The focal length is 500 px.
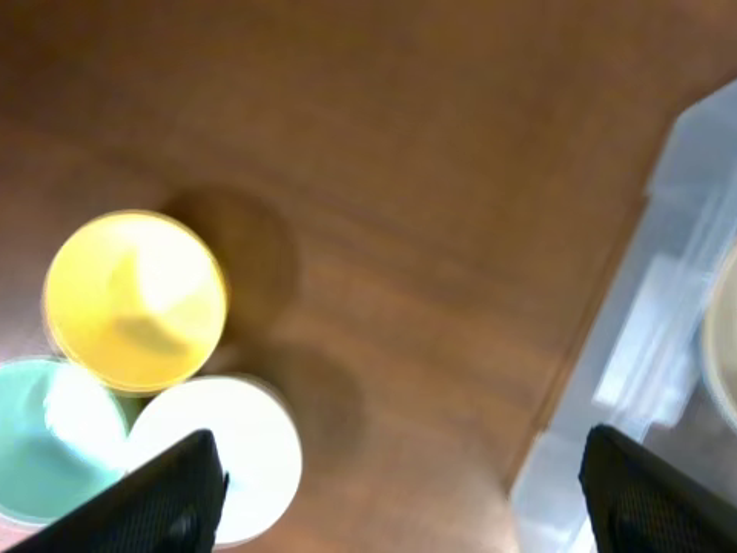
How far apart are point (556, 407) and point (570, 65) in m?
0.263

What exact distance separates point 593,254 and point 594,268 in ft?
0.035

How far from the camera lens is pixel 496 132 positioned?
0.367 m

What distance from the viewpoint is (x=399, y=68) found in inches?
14.44

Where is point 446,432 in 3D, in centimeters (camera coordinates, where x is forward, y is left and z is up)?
(39.1, -6.2, -12.4)

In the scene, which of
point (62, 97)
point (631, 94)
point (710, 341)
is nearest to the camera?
point (710, 341)

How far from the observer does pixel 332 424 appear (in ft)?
1.299

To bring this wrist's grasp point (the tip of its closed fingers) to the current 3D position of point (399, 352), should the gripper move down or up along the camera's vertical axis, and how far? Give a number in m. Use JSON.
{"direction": "down", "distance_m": 0.025}

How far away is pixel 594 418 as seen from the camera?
0.382 m

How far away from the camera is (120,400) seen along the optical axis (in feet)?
1.213

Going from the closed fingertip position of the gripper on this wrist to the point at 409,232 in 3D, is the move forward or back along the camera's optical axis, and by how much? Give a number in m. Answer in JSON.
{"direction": "forward", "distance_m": 0.283}

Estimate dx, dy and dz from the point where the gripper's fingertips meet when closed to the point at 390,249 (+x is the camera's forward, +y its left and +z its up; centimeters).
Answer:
(28.5, -1.1, 5.4)

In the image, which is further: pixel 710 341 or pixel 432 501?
pixel 432 501

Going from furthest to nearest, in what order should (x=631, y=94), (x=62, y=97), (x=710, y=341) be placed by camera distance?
(x=62, y=97) → (x=631, y=94) → (x=710, y=341)

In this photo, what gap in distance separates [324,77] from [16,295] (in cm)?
28.8

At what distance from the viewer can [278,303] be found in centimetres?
38.9

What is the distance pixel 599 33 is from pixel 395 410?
1.067 feet

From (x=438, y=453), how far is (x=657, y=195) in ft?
0.864

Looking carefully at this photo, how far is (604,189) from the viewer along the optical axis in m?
0.365

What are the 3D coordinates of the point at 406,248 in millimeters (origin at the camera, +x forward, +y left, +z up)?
(379, -29, 22)

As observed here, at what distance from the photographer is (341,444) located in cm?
39.7

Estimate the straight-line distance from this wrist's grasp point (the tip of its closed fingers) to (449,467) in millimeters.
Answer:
327

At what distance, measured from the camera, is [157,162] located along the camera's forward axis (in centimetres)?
38.4

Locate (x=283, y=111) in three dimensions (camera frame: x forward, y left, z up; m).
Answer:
(0.375, 0.062, 0.122)

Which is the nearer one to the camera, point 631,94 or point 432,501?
point 631,94

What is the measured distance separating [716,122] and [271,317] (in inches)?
14.54
